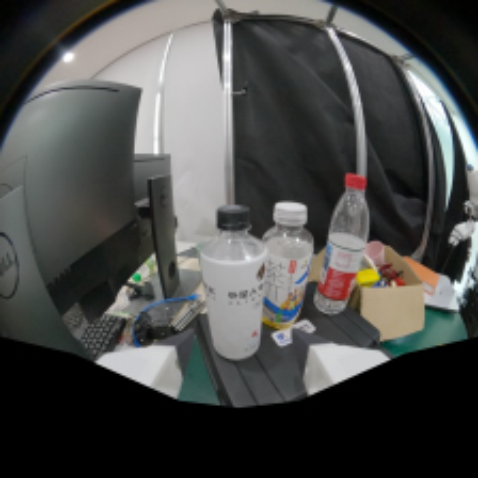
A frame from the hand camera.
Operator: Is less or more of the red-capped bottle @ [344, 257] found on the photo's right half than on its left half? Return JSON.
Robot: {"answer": "more"}
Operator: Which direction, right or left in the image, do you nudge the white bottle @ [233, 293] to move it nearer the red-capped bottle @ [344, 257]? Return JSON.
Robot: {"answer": "right"}
